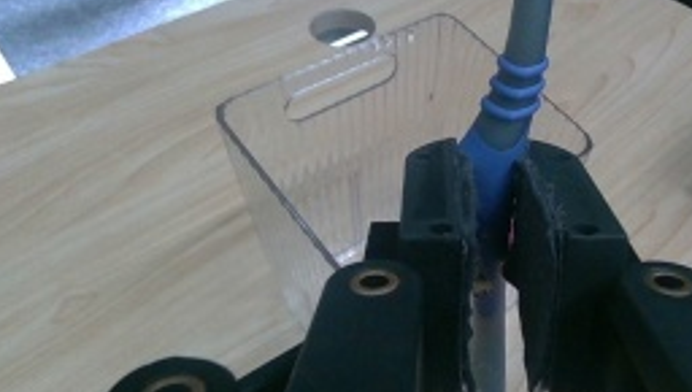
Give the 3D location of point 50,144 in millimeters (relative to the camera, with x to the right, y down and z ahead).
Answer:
(-170, -30, 366)

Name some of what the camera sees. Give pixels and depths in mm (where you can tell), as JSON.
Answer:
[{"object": "clear plastic box", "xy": [320, 139]}, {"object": "toothbrush", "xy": [506, 104], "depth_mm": 91}]

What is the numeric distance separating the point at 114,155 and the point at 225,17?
15.1 centimetres

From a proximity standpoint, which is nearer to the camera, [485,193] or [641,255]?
[485,193]

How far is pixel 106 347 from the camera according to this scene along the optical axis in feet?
0.914

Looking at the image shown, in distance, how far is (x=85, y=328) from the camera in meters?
0.285

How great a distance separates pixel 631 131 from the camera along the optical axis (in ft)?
1.170

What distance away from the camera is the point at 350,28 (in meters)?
0.439

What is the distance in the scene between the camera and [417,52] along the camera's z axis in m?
0.250

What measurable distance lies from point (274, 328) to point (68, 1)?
1498mm

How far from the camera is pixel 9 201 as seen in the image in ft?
1.108

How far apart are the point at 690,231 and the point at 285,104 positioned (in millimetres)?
235

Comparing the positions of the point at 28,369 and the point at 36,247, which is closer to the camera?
the point at 28,369

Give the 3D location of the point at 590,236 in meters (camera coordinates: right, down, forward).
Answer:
(0.032, 0.005, 0.073)

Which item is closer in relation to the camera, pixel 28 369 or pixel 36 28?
pixel 28 369

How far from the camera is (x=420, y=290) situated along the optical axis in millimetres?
73

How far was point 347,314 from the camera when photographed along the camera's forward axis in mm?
69

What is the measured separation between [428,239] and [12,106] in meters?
0.382
